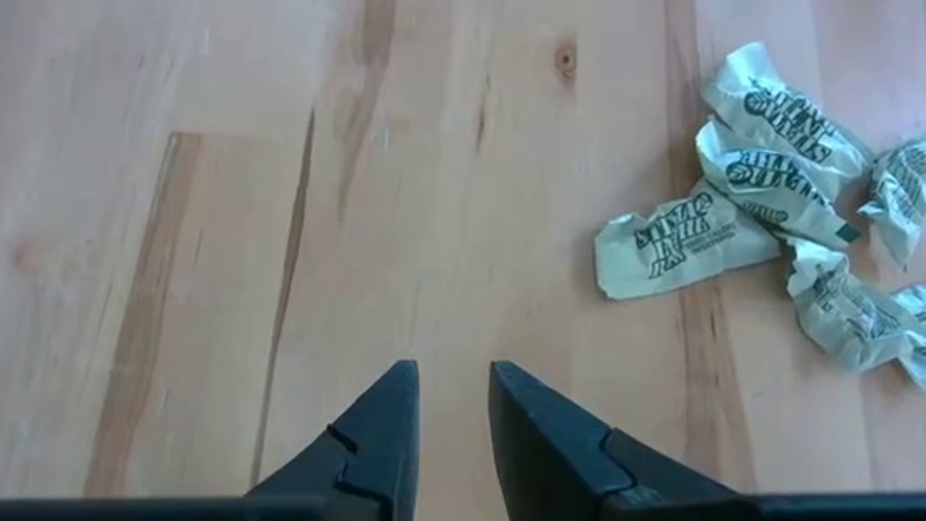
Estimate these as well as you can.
The true width of the packet at (701, 239) is 2.5 centimeters.
